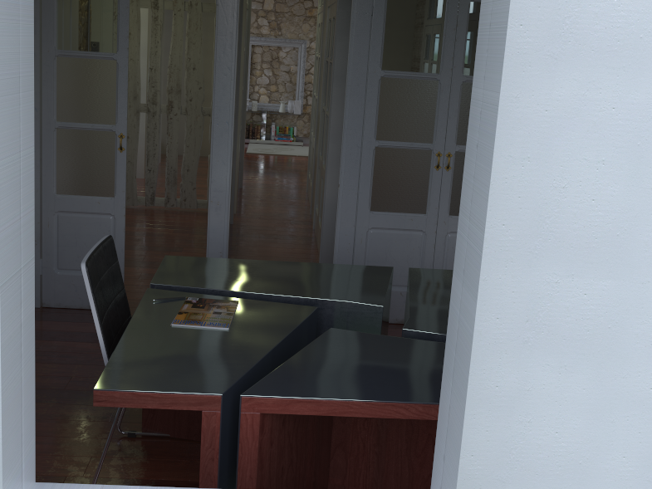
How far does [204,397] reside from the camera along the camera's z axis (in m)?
2.33

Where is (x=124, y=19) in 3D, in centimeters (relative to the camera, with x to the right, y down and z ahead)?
(-119, -133, 422)

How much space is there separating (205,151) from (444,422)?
31.1ft

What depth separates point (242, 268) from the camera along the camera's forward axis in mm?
3570

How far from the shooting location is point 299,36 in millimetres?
12391

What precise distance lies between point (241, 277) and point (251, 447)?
1168 millimetres

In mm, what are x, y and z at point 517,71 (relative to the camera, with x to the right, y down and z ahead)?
(420, -378, 1593)

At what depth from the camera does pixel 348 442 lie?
9.74 feet

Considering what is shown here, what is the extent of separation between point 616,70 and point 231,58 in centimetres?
305

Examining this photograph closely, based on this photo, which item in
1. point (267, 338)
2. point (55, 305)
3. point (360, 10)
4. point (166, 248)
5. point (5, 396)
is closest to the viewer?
point (5, 396)

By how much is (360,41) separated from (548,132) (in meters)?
2.88

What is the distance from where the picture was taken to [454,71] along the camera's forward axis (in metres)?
4.42

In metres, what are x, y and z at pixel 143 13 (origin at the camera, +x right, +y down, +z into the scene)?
(-2.14, -2.70, 8.37)

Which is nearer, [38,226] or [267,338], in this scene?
[267,338]

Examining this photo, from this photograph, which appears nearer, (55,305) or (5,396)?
(5,396)

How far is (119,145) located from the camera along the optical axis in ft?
14.5

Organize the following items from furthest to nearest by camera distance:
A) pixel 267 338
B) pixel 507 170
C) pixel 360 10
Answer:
pixel 360 10
pixel 267 338
pixel 507 170

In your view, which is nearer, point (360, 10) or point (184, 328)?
point (184, 328)

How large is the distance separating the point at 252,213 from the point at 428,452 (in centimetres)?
486

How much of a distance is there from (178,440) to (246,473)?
0.99 metres

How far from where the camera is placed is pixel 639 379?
1809mm

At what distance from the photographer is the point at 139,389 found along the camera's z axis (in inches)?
91.2

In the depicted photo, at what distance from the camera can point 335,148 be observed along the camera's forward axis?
5696mm
